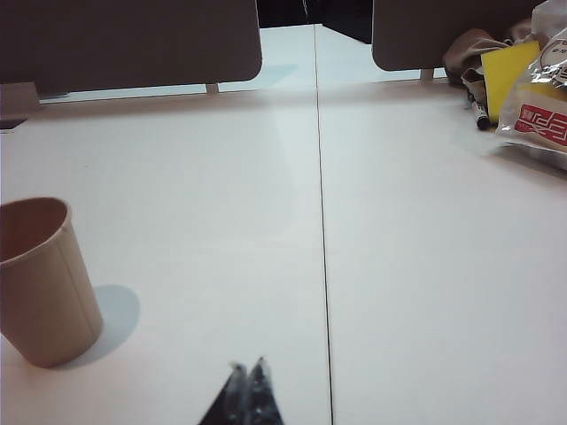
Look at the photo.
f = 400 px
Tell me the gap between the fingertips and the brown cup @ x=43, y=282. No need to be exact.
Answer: 0.19 m.
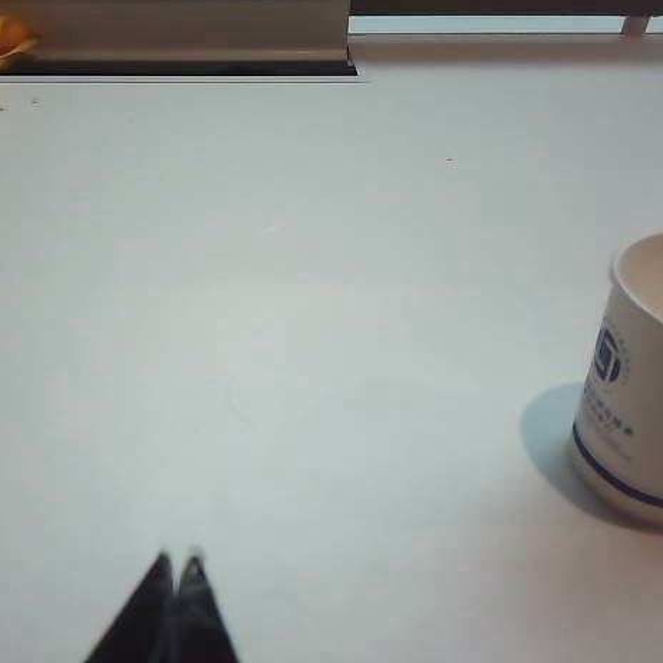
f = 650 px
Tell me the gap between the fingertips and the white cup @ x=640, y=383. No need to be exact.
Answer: 0.18 m.
